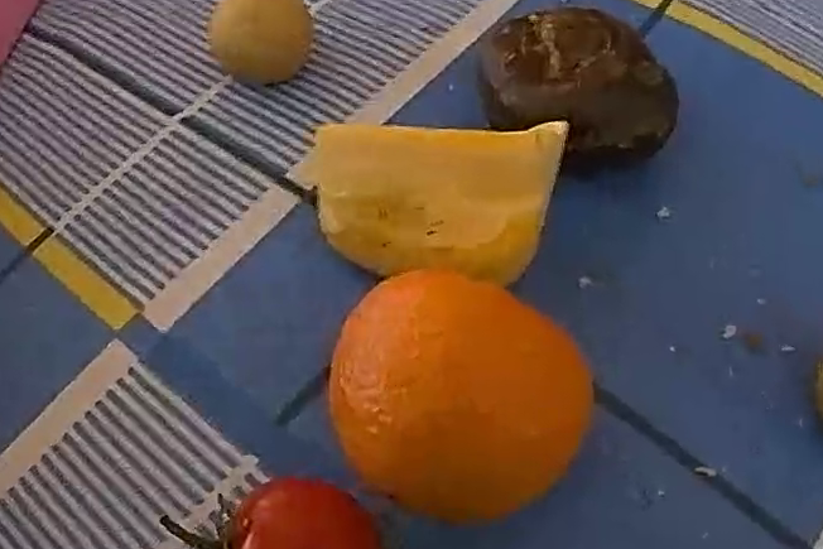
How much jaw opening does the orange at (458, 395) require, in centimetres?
I'd say 4.0 centimetres.
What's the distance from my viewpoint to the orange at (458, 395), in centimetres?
The camera is 10.8 centimetres from the orange at (458, 395).
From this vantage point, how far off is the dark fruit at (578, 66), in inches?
About 5.7 inches from the camera.
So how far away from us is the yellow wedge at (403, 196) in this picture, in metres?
Maybe 0.136 metres.
